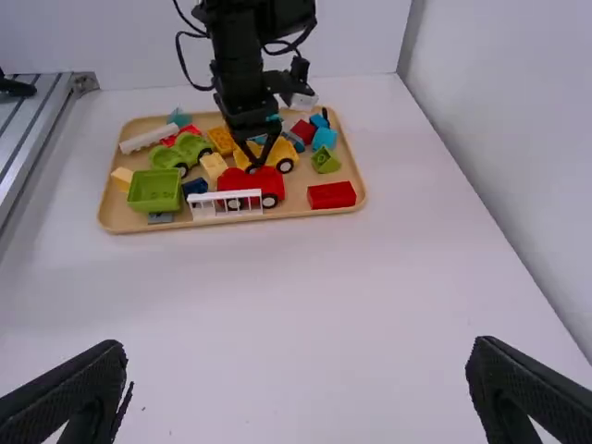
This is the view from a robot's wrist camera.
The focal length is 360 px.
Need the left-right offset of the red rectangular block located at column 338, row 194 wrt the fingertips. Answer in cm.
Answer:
Right by 5.5 cm.
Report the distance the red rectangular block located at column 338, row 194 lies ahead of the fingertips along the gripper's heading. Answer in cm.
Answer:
41.1 cm.
